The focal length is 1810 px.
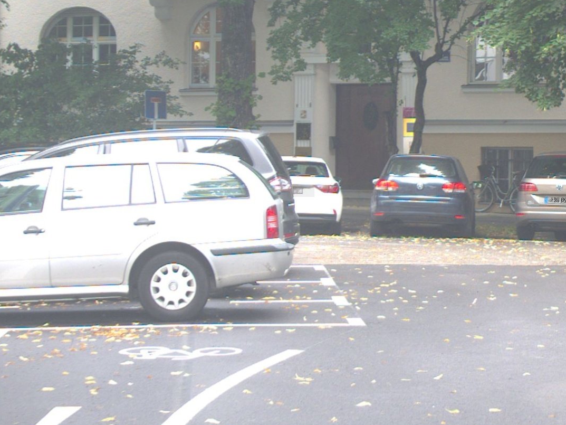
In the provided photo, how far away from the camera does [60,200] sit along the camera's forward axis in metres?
15.5

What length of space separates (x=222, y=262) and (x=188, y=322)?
60 centimetres

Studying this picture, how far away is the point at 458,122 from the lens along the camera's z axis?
1640 inches

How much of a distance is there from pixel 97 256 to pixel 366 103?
28.5m

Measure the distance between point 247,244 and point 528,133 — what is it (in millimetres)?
26048

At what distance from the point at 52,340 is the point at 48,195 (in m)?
1.28

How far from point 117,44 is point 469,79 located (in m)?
9.97

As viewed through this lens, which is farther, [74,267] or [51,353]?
[74,267]

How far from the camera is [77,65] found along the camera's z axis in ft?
125

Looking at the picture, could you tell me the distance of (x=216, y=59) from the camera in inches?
1773

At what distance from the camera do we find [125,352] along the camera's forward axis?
13.2 meters

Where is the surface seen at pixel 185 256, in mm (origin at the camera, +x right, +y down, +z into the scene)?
(-833, 374, 15556)

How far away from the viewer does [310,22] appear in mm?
43505

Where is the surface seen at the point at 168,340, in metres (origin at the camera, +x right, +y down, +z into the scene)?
(-0.90, 0.99, 14.10)

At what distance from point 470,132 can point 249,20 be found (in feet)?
22.9

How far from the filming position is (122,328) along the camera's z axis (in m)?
15.1

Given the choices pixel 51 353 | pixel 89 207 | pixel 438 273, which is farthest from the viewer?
pixel 438 273

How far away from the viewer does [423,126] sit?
4200 cm

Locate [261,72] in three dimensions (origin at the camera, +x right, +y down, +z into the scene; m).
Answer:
(-0.44, -2.87, 37.28)

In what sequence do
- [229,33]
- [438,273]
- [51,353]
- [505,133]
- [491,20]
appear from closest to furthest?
[51,353], [438,273], [491,20], [505,133], [229,33]

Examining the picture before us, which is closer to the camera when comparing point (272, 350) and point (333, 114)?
point (272, 350)

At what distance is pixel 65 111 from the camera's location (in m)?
38.6

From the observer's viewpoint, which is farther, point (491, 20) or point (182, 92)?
point (182, 92)
